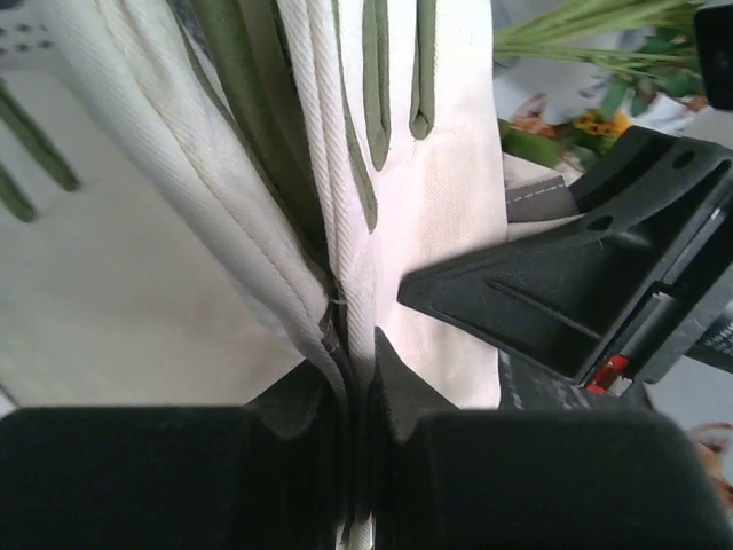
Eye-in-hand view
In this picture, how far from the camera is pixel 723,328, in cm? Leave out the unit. 17
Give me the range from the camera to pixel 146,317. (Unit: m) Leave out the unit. 0.27
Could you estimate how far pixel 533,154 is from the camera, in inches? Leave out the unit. 29
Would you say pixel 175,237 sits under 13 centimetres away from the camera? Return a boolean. False
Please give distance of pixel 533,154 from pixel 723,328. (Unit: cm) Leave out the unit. 64
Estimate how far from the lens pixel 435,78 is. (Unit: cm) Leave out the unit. 15
